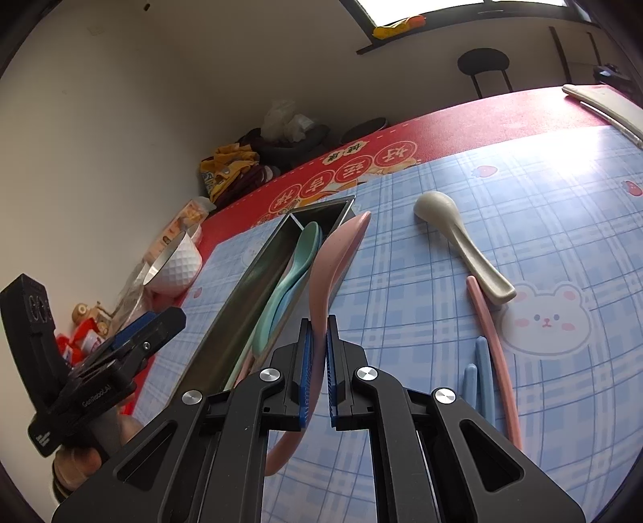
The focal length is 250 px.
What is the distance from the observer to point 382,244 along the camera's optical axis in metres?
0.22

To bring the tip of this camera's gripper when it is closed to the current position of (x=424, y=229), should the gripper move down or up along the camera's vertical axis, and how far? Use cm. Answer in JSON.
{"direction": "up", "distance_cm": 7.0}

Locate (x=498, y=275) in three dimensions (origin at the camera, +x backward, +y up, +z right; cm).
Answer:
(-12.5, -0.5, 11.3)

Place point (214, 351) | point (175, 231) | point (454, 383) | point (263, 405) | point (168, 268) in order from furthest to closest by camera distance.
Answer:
point (175, 231) → point (168, 268) → point (214, 351) → point (454, 383) → point (263, 405)

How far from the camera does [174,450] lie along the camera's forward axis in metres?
0.04

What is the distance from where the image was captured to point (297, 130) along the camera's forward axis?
91.4 cm

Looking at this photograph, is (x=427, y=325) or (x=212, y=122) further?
(x=212, y=122)

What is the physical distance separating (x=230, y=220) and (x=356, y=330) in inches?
19.44

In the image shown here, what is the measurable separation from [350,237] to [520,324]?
113mm

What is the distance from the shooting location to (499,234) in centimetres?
15.1

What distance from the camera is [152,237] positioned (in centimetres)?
74.9

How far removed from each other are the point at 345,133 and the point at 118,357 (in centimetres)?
123.0

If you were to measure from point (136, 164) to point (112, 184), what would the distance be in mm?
135

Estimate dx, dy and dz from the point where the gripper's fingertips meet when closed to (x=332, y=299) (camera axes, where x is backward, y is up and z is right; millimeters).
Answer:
(-79, 9, 11)

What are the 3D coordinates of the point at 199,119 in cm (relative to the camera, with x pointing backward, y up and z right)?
(-96.4, 72.7, -58.1)

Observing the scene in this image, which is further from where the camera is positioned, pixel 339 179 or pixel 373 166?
pixel 339 179

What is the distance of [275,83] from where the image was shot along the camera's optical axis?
955 mm

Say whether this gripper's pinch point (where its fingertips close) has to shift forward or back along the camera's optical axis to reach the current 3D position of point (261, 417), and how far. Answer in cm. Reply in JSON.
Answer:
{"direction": "back", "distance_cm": 6.9}

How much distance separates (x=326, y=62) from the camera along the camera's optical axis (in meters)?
0.84

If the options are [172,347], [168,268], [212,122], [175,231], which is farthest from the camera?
[212,122]

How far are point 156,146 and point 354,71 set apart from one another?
91.0 cm

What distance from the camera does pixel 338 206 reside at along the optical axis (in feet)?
0.76

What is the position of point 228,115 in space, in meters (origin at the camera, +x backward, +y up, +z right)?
(-1.124, 0.838, -0.489)

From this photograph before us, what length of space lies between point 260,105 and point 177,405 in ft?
4.43

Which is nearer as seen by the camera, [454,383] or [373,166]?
[454,383]

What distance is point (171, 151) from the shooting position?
0.84 metres

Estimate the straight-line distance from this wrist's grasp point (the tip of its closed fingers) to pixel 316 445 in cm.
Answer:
7.7
